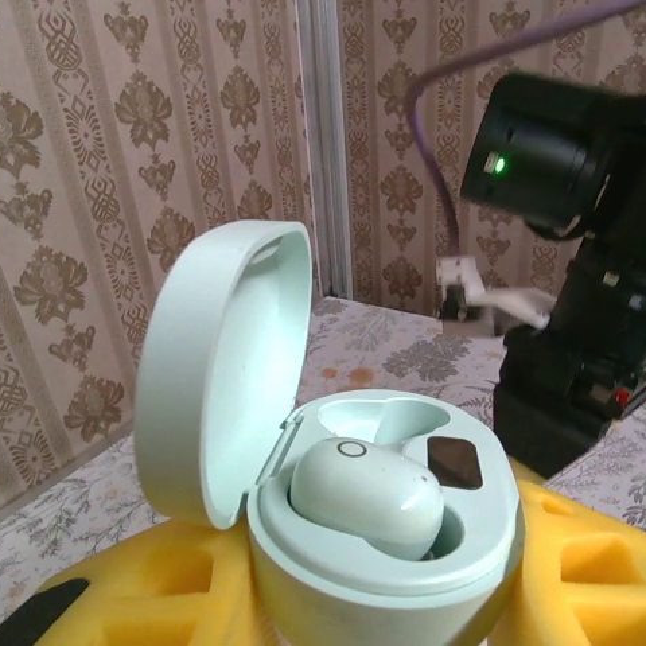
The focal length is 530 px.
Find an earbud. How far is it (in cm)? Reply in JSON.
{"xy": [355, 487], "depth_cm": 6.6}
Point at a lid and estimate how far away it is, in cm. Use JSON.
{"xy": [241, 390], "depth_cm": 8.9}
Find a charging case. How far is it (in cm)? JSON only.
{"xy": [224, 438], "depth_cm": 7.9}
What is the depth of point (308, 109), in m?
0.741
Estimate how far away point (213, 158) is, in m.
0.614
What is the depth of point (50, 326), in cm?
48.1
